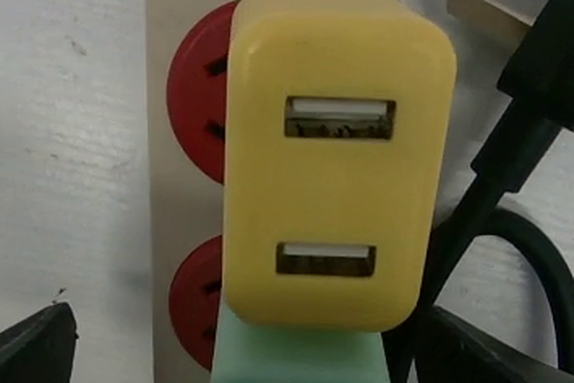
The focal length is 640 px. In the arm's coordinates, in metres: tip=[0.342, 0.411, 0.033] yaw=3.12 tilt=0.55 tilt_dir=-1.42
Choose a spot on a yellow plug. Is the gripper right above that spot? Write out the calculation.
Yellow plug: pixel (341, 77)
Spot straight below the gripper: (242, 322)
Error right in the image ≈ 0.018 m
Error up in the image ≈ 0.060 m
Image right, in the arm's axes = (cos(yaw), sin(yaw)) = (cos(3.12), sin(3.12)) = (-1.000, 0.022)
Image up, in the arm's axes = (-sin(yaw), cos(yaw)) = (-0.022, -1.000)
Move = error right · image right + error up · image up = 0.018 · (-1.000, 0.022) + 0.060 · (-0.022, -1.000) = (-0.019, -0.060) m
Goal = tip + move = (0.342, 0.411) + (-0.019, -0.060) = (0.323, 0.351) m
Length of the move = √((-0.019)² + (-0.060)²) = 0.063 m
Lined up (within 0.02 m)? 0.063 ≥ 0.02, so no
